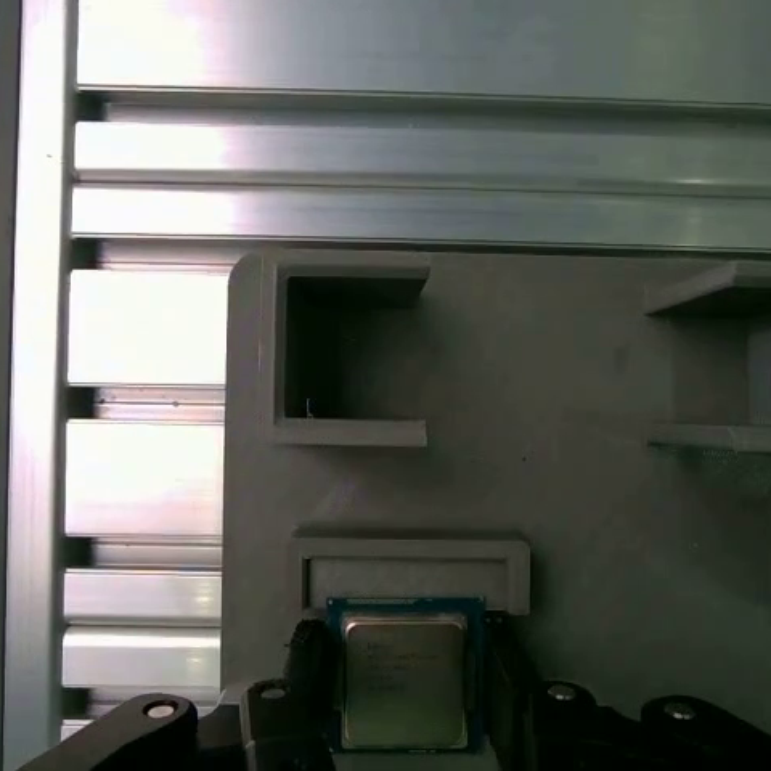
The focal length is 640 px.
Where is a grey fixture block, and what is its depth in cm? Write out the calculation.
Location: (338, 562)
Edges: (292, 570), (529, 572)
Span in the image = √((529 − 292)² + (572 − 570)²) = 237 px
True span ≈ 5.6 cm
Distance from the camera = focal length × true span ÷ span in the image = 640 × 5.6 ÷ 237 = 15.1 cm
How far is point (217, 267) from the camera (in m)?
0.171
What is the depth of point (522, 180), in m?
0.172
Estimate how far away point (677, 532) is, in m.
0.163
